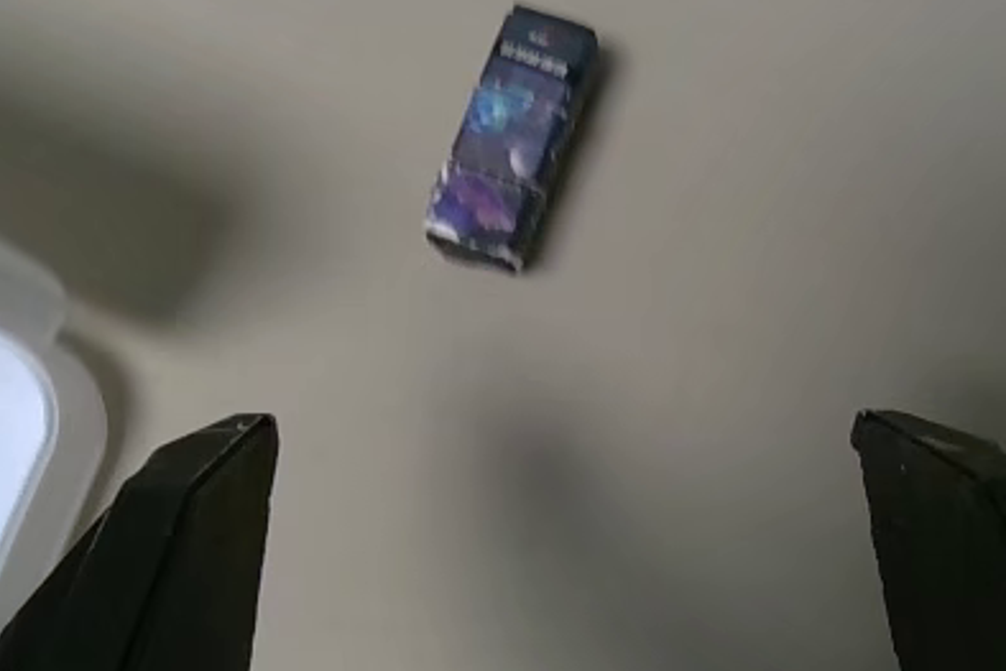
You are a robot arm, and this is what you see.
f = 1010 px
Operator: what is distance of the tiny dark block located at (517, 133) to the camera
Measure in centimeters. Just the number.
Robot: 16.3
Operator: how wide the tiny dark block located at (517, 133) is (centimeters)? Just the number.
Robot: 1.7
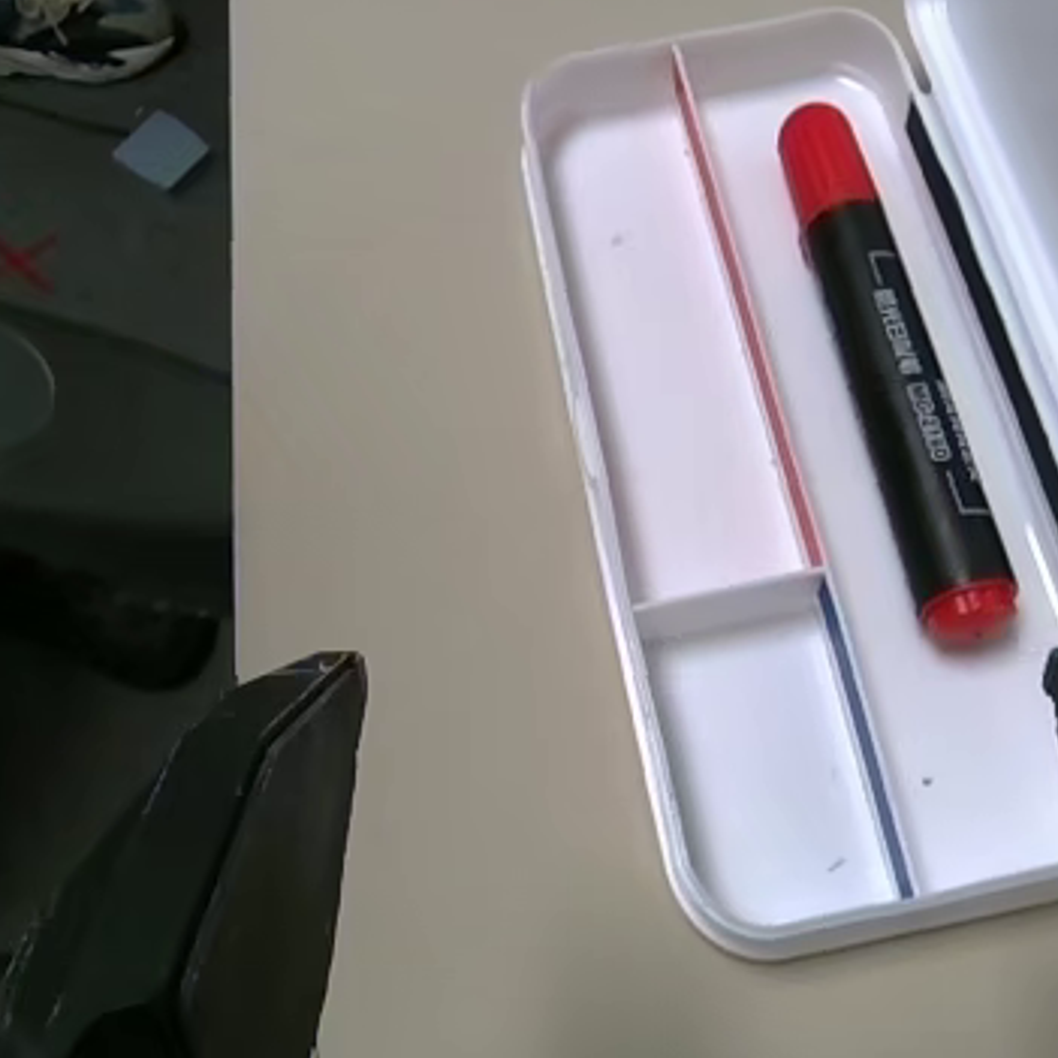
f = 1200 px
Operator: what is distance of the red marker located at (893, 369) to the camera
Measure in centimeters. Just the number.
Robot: 22.9
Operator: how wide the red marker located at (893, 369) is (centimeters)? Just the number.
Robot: 1.6
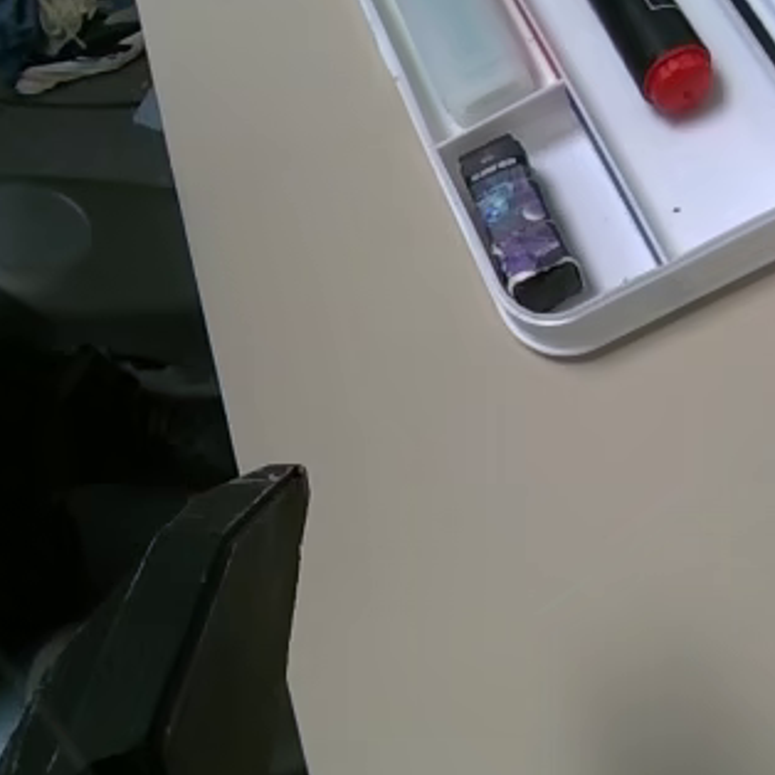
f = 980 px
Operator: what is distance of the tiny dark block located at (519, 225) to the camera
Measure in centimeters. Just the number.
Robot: 22.8
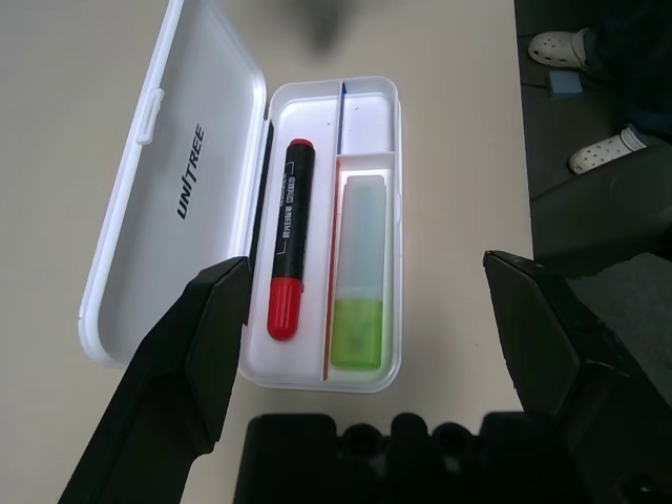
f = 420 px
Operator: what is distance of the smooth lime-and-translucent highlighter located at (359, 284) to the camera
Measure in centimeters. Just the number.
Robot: 23.0
